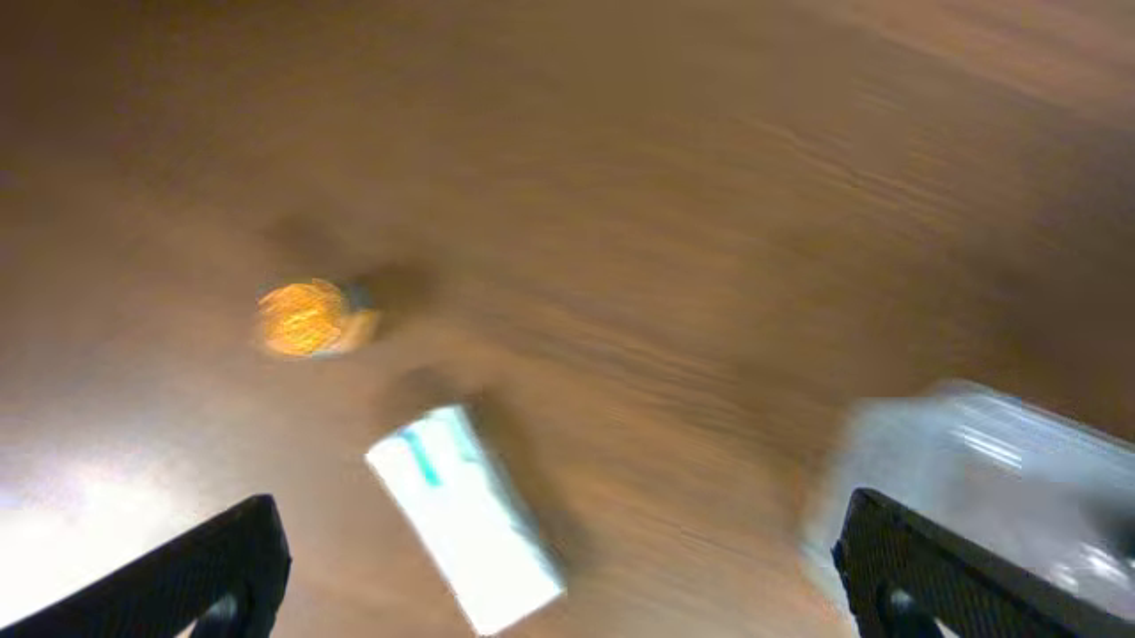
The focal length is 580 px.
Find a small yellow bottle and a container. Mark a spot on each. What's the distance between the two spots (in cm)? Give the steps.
Small yellow bottle: pixel (305, 319), depth ≈ 30.6 cm
Container: pixel (994, 465), depth ≈ 34.9 cm
Offset across the image ≈ 41.0 cm
Depth offset = 34.9 - 30.6 = 4.3 cm
Straight-line distance = √(offset across the image² + depth offset²) = √(41.0² + 4.3²) = 41.2 cm
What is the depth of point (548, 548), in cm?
34.6
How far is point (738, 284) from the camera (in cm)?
35.8
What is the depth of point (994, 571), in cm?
6.6
